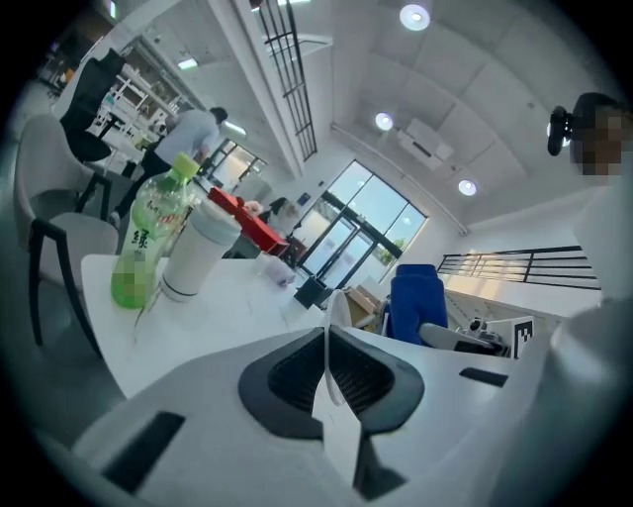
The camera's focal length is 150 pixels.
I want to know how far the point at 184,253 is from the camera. roughly 0.18 m
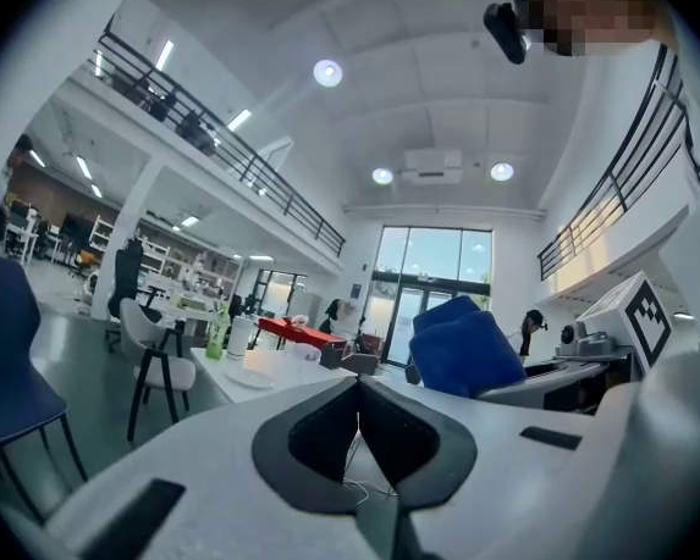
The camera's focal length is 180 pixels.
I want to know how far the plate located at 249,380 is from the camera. roughly 0.53 m
